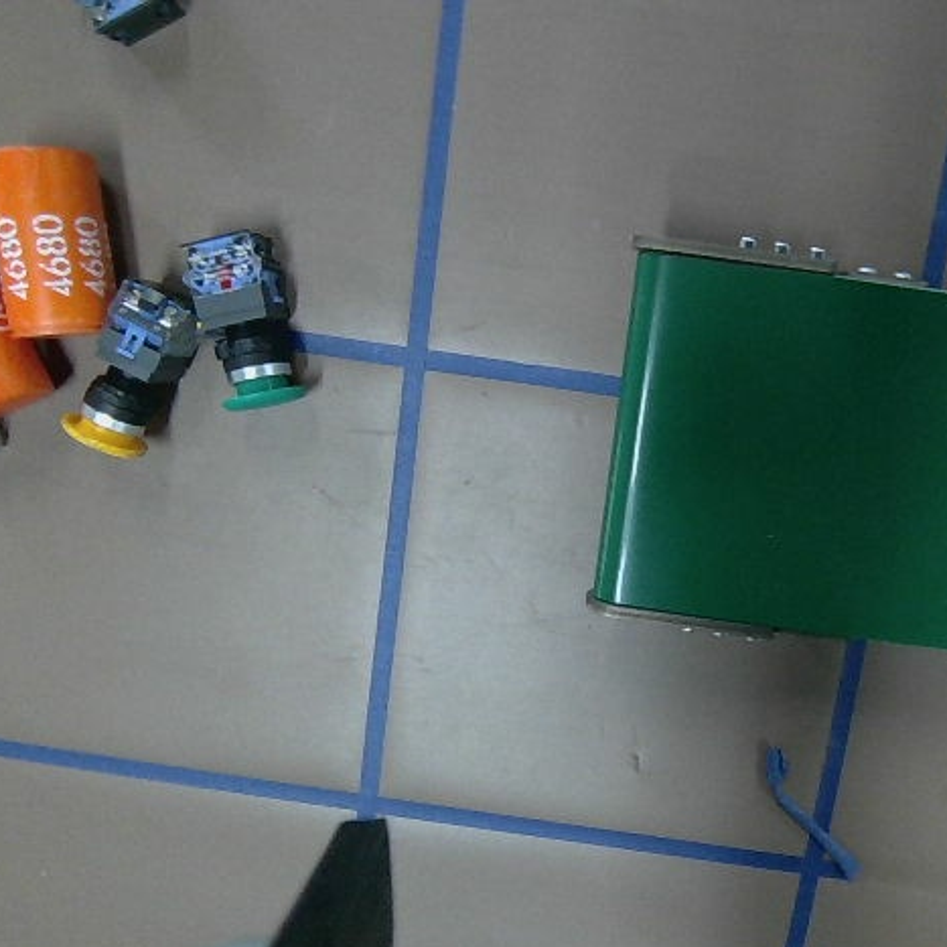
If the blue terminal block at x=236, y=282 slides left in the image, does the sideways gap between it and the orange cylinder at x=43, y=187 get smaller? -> yes
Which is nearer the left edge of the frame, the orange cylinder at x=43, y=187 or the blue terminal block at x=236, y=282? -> the orange cylinder
